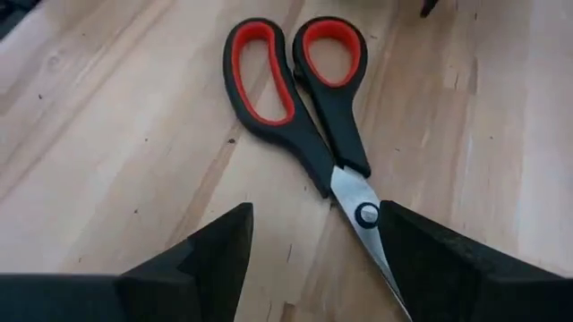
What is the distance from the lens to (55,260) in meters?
0.113

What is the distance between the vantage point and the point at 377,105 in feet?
0.479

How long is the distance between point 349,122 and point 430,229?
0.067m

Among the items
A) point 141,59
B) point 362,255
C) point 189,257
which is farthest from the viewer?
point 141,59

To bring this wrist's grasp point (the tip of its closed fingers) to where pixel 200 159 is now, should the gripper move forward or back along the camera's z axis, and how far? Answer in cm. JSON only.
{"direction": "forward", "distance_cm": 2.2}

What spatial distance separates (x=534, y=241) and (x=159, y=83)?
0.187m

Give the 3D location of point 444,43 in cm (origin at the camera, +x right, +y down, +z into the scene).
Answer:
(8.9, -6.8, 16.4)

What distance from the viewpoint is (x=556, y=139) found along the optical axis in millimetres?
143

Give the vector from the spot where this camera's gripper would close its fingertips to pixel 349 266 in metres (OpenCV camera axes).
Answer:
(0.014, 0.024, 0.008)

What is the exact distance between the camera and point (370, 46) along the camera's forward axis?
0.525 feet

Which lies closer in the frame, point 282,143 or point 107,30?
point 282,143

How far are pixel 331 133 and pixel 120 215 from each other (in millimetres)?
97

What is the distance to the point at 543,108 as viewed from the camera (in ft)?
0.492

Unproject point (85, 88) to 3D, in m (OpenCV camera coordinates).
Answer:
(-0.100, -0.037, 0.142)

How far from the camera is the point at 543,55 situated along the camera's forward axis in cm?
16.4

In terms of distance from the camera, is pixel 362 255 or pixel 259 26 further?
pixel 259 26

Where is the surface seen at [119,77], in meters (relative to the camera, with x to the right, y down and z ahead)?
(-0.085, -0.043, 0.146)

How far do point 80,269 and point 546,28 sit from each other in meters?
0.272

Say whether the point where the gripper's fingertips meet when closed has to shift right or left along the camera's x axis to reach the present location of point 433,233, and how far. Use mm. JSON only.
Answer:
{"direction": "right", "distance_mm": 28}

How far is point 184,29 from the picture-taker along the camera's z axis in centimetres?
15.9

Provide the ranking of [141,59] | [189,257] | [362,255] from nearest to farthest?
[189,257] < [362,255] < [141,59]

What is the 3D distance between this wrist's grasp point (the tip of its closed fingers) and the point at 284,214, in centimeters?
1.9

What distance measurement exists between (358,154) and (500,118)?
8.1 cm

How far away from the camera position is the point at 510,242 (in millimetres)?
123

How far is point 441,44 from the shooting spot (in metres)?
0.163

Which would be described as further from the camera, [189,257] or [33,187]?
[33,187]

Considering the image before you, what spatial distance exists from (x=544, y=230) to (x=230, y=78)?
0.516 ft
